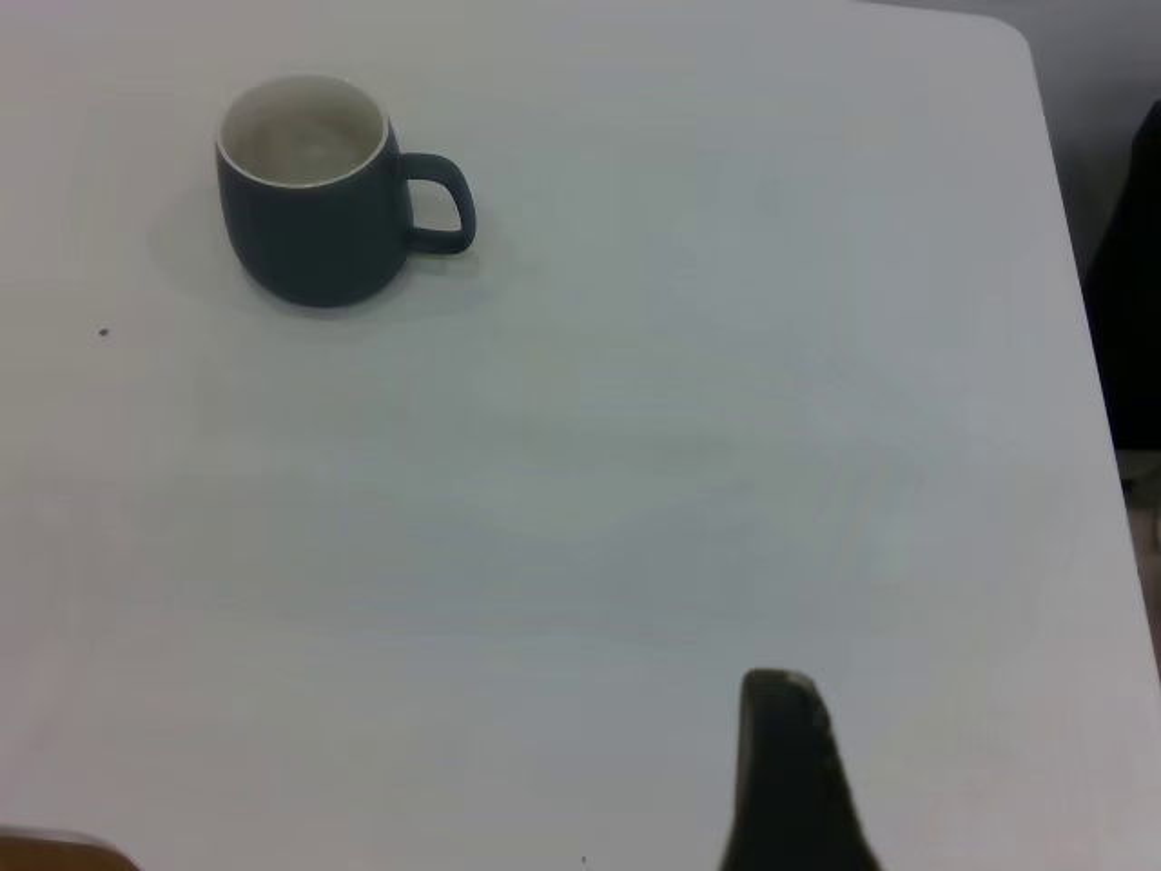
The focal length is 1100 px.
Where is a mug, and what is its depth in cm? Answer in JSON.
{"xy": [276, 189], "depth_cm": 49.1}
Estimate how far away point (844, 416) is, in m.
0.551
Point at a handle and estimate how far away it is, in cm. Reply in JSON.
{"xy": [421, 167], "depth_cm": 53.3}
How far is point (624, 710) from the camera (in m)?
0.467
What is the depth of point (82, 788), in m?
0.439
